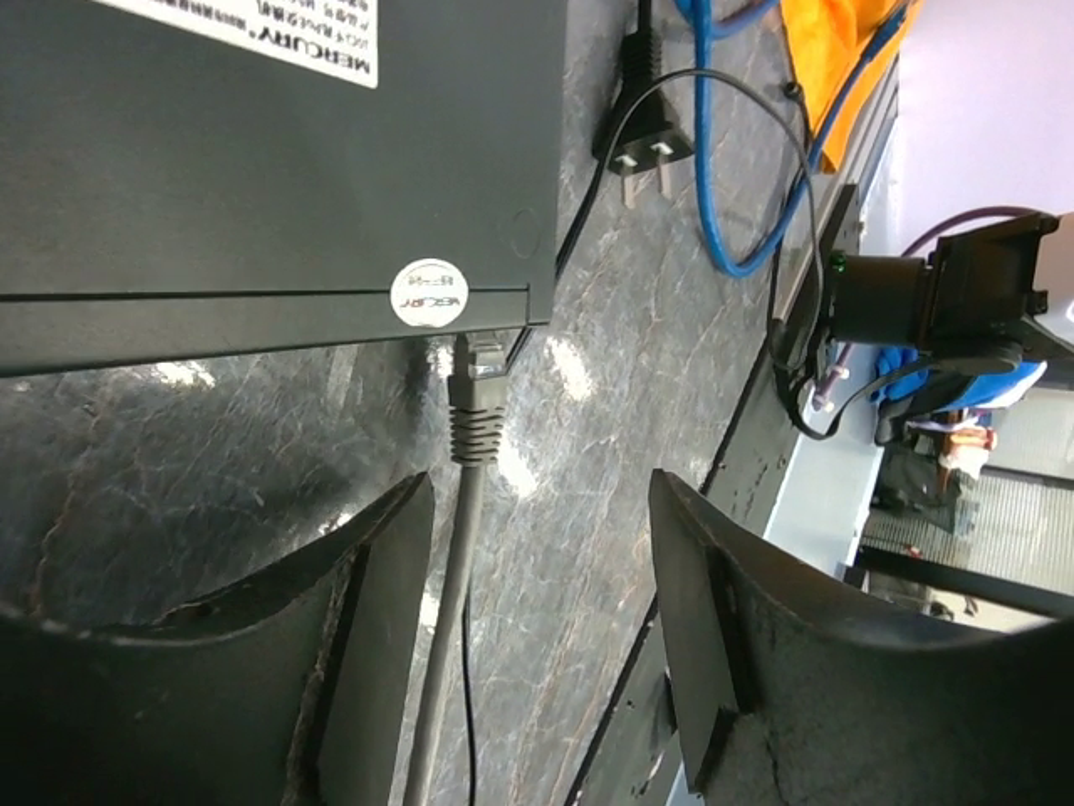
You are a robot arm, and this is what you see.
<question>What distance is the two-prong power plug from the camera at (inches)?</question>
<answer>7.9 inches</answer>
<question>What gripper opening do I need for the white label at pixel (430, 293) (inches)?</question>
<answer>0.5 inches</answer>
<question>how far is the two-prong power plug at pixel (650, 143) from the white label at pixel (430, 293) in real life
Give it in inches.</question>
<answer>4.4 inches</answer>
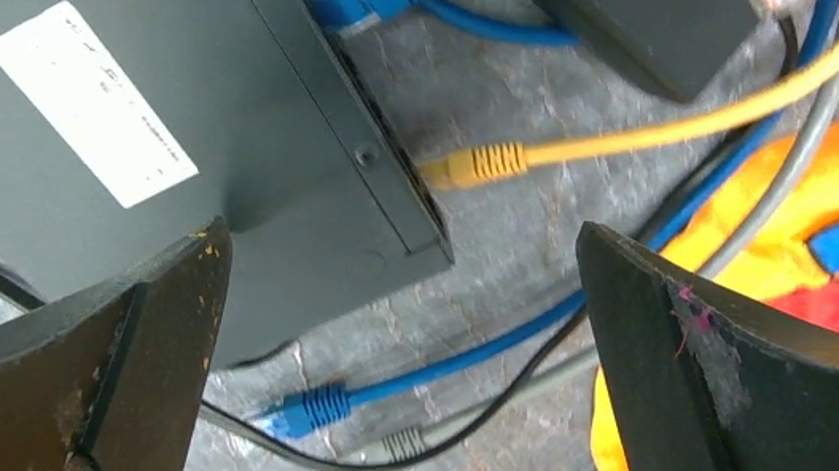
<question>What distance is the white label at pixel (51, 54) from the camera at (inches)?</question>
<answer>5.2 inches</answer>
